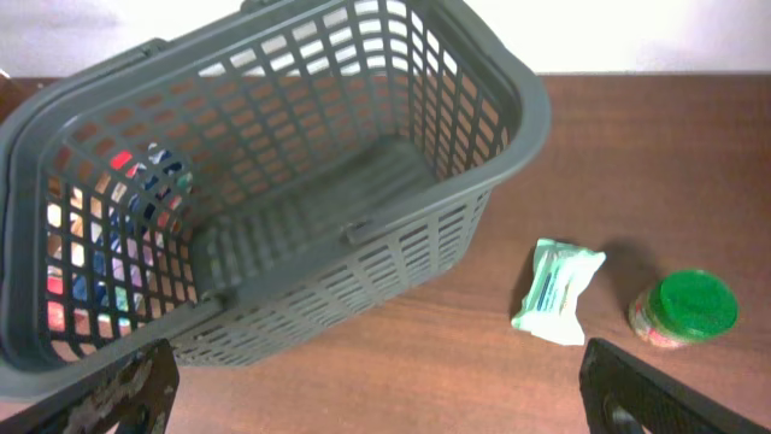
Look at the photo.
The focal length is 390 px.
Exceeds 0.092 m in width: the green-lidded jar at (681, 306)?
No

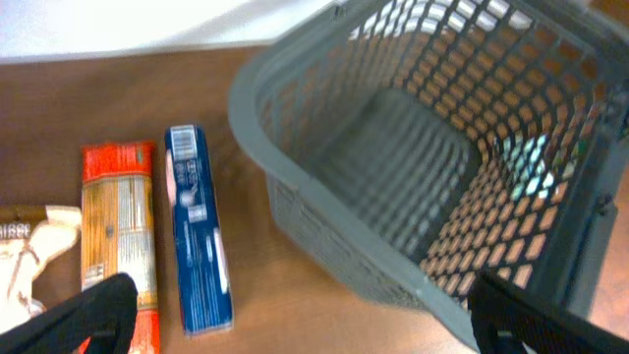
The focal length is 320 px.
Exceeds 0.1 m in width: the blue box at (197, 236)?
No

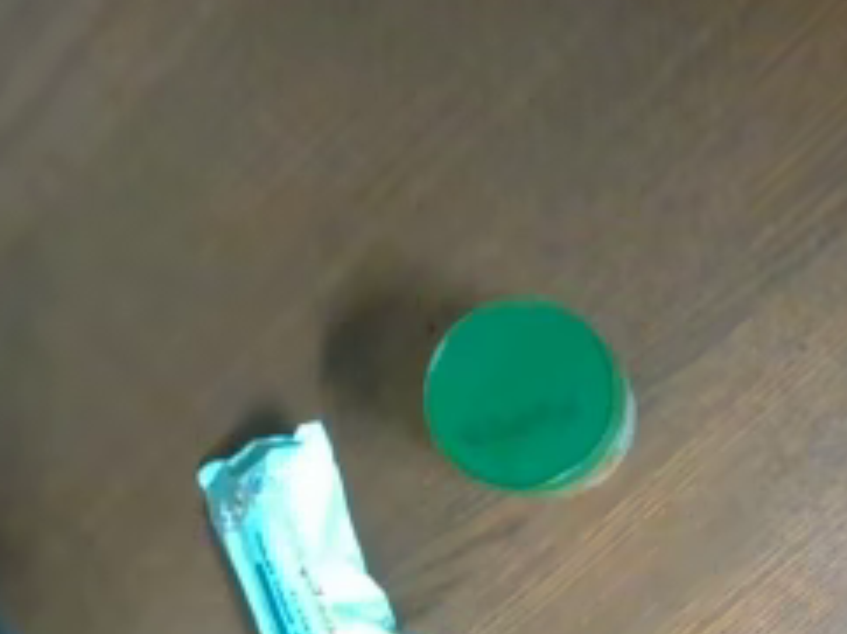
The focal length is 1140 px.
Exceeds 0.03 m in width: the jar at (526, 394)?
Yes

